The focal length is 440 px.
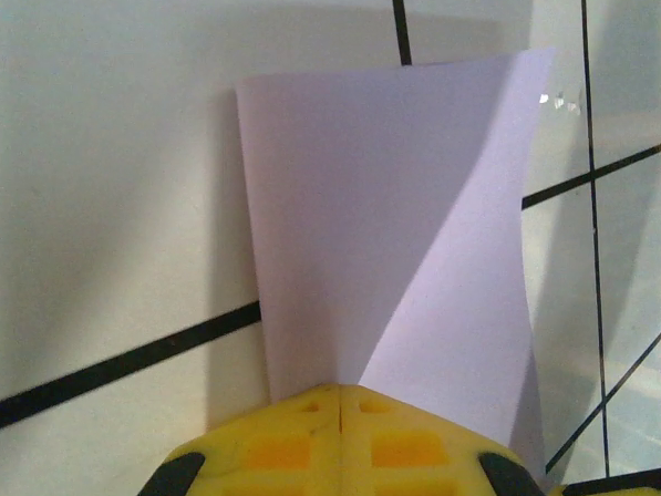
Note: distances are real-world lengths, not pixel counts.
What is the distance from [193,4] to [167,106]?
18 mm

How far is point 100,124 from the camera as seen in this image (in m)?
0.065

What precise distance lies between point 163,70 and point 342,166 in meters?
0.038

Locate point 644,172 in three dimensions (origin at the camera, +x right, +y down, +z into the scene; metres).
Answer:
(0.149, -0.036, 0.206)

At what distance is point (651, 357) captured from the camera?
0.748ft

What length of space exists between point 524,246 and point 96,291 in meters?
0.124

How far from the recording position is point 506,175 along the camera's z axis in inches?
5.17

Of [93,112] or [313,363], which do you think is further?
[313,363]

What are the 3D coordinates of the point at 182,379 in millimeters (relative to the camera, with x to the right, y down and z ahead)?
(-26, 23, 75)

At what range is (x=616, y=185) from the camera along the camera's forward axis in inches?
7.29

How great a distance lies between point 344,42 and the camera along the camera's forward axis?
9.2 centimetres

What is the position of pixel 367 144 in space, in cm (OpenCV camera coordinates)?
(0.8, -2.2, 9.4)

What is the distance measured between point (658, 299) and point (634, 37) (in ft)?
0.431

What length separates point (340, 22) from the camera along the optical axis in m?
0.091

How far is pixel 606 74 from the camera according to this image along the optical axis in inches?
6.78

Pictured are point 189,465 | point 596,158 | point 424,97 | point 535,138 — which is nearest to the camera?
point 189,465

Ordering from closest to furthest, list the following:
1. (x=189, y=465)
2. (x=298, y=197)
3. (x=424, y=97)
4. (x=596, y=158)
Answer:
1. (x=189, y=465)
2. (x=298, y=197)
3. (x=424, y=97)
4. (x=596, y=158)

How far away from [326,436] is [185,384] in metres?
0.026

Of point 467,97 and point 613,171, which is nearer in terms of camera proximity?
point 467,97

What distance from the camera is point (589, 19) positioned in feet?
0.526

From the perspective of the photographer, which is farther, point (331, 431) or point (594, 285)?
point (594, 285)

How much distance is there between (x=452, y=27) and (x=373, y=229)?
0.059 m

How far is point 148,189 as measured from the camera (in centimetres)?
7.0
